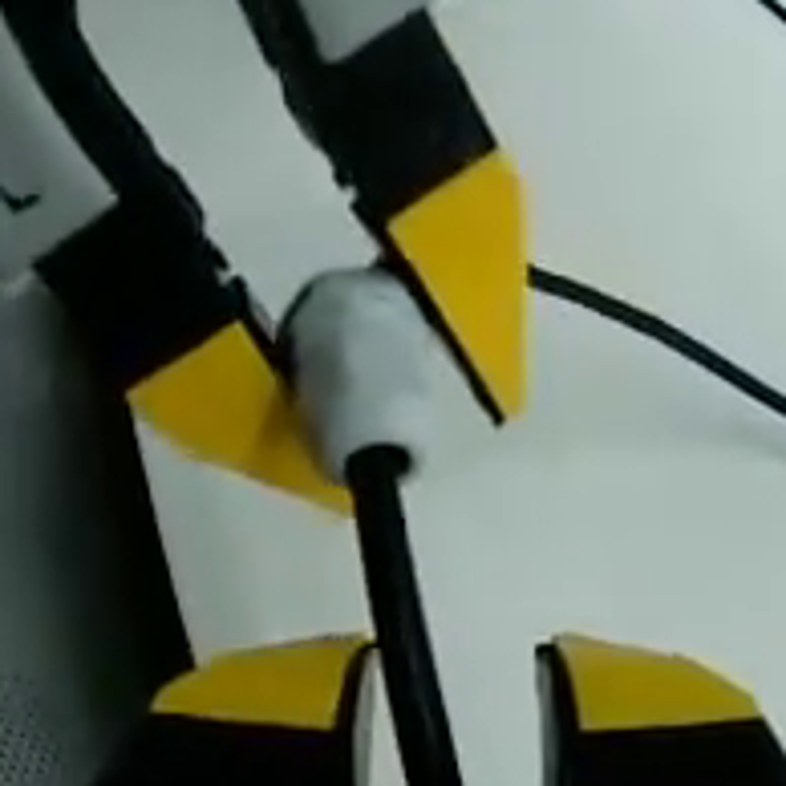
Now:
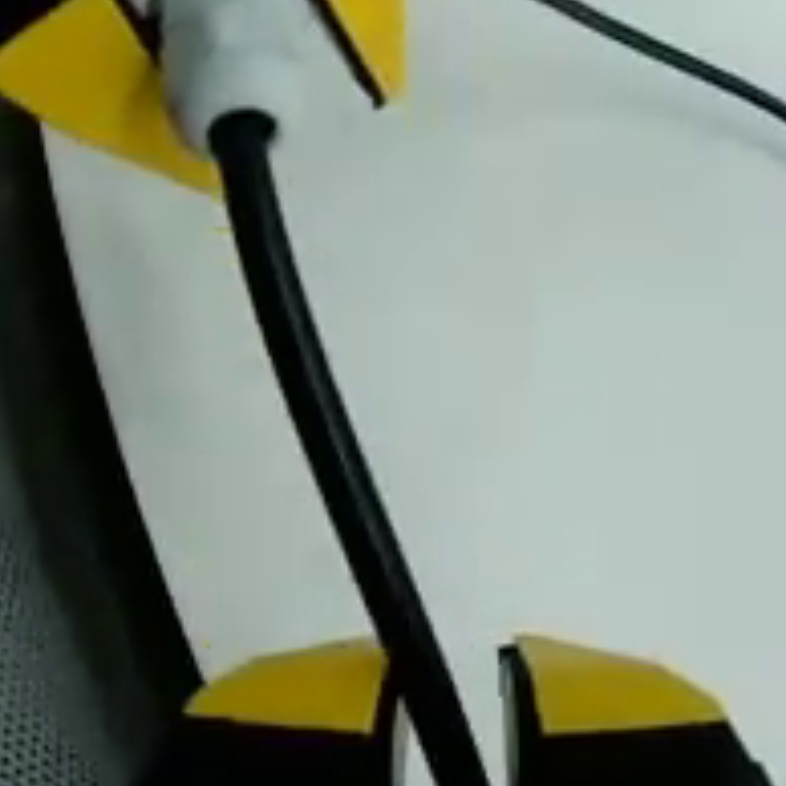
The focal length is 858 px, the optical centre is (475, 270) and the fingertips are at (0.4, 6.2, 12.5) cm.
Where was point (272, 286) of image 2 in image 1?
[394, 612]
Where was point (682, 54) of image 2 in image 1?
[741, 371]
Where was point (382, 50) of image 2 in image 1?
[506, 381]
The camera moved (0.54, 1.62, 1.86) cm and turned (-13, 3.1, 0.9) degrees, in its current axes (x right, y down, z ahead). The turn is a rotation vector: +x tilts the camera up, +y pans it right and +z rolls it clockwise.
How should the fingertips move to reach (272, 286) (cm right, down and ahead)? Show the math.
In image 1: (394, 612)
Lens distortion: too large to triangulate
Depth ≈ 9.6 cm
Right of the camera = (x - centre x) · depth / focal length = (272 - 475) · 9.6 / 858 = -2.3 cm
Down from the camera = (y - centre y) · depth / focal length = (286 - 270) · 9.6 / 858 = 0.2 cm
From the fingertips = (right, down, depth) - fingertips = (-2.3, 0.2, 9.6) - (0.4, 6.2, 12.5) = (-2.7, -6.0, -2.9) cm
Would the fingertips close on that exact spot? no
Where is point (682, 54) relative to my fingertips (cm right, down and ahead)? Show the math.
In image 1: (741, 371)
Lens distortion: too large to triangulate
Depth ≈ 29.7 cm
Right of the camera ≈ 7.5 cm
Down from the camera ≈ -7.8 cm
From the fingertips = (right, down, depth) - fingertips = (7.5, -7.8, 29.7) - (0.4, 6.2, 12.5) = (7.1, -14.0, 17.2) cm
Would the fingertips close on that exact spot? no
